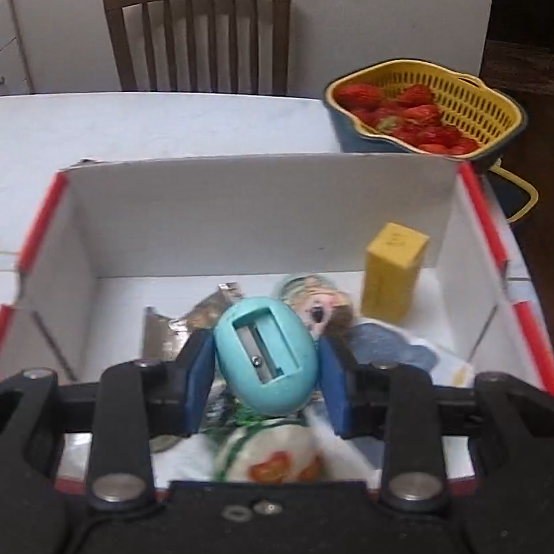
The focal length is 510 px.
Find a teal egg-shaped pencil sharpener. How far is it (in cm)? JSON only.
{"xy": [267, 355], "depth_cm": 13.7}
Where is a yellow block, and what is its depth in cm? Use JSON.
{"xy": [391, 270], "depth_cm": 31.3}
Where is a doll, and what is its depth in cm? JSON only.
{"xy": [314, 304], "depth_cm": 30.8}
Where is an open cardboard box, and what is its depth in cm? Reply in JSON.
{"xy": [261, 195], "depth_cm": 34.8}
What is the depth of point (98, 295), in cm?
38.3
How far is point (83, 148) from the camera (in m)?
0.552
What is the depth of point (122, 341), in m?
0.352
